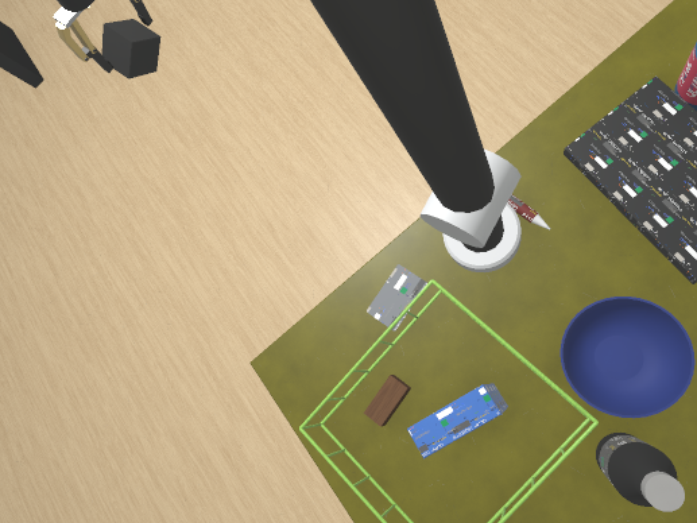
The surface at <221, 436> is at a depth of 175.0 cm.
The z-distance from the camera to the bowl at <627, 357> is 68.6 cm.
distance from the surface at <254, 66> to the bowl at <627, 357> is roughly 170.9 cm
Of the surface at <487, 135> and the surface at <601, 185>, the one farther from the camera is the surface at <487, 135>.
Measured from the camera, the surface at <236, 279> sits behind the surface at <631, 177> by 113.9 cm.
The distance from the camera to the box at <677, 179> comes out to 69.5 cm.
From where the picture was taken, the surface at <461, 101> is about 40.3 cm away.
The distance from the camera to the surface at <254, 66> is 200.9 cm.
